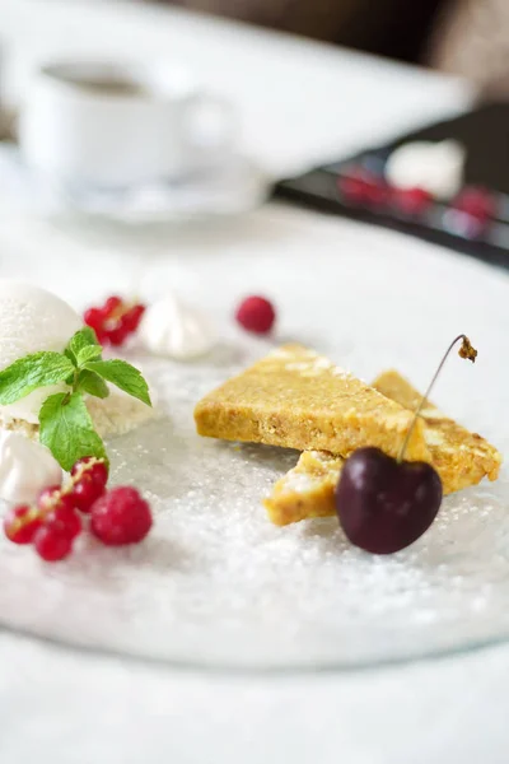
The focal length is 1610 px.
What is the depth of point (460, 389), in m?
0.517
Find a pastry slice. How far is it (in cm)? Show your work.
Pixel: (439, 439)
Opposite edges: (266, 501), (480, 437)
Size in the image = sqrt((480 - 266)^2 + (501 - 437)^2) = 223 px
Real size: about 6.1 cm
Distance from the camera = focal length * real size / size in the image = 1610 * 6.1 / 223 = 44.0 cm
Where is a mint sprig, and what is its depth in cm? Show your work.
Pixel: (69, 429)
Opposite edges: (52, 395), (82, 457)
Size in the image = sqrt((82 - 52)^2 + (457 - 395)^2) = 69 px
Real size: about 1.9 cm
Distance from the camera = focal length * real size / size in the image = 1610 * 1.9 / 69 = 44.3 cm
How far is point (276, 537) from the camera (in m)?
0.422
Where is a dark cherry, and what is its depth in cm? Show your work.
Pixel: (392, 488)
Opposite edges: (362, 546), (466, 338)
Size in the image = sqrt((466 - 362)^2 + (546 - 338)^2) = 233 px
Real size: about 5.9 cm
Distance from the camera = focal length * real size / size in the image = 1610 * 5.9 / 233 = 40.8 cm
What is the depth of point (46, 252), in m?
0.616
